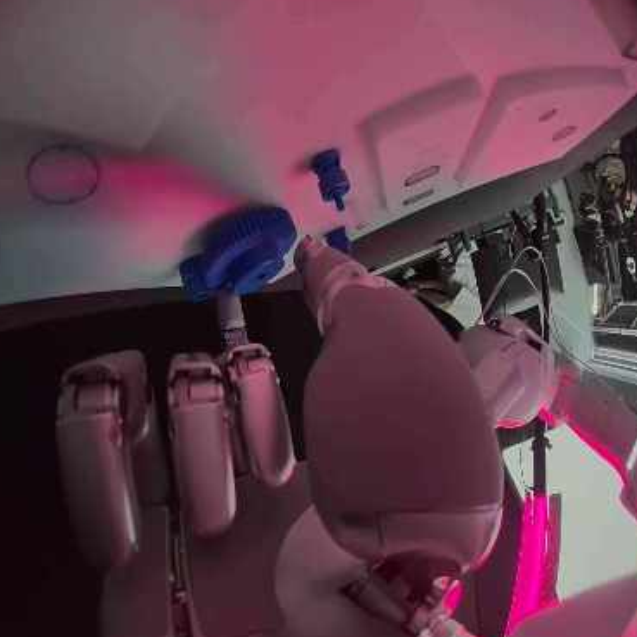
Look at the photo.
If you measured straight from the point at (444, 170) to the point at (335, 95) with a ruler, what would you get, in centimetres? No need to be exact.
That's roughly 10 centimetres.
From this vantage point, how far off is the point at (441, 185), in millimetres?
Looks like 158 millimetres.
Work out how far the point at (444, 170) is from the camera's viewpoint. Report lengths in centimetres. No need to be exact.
About 13 centimetres.
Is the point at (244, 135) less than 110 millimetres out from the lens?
yes
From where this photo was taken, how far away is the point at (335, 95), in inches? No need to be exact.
About 3 inches.
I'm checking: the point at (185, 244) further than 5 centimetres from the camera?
yes
